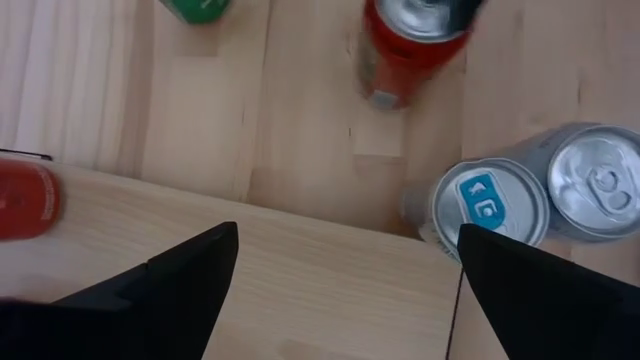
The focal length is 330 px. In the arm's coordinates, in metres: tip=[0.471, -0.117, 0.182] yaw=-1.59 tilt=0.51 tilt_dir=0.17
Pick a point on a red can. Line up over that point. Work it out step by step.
Red can: at (30, 185)
Going straight down, the gripper lands at: (356, 236)
Gap right in the picture ~ -0.244 m
Gap up in the picture ~ 0.038 m
Picture right, in the arm's axes = (cos(yaw), sin(yaw)) = (cos(-1.59), sin(-1.59)) = (-0.019, -1.000)
Picture up, in the arm's axes = (-sin(yaw), cos(yaw)) = (1.000, -0.019)
Move = gap right * picture right + gap up * picture up = -0.244 * (-0.019, -1.000) + 0.038 * (1.000, -0.019) = (0.043, 0.243) m
New position = tip + move = (0.471, -0.117) + (0.043, 0.243) = (0.514, 0.126) m
Distance to move = sqrt(0.043**2 + 0.243**2) = 0.247 m
Lined up before the move (within 0.02 m)? 0.247 >= 0.02, so no
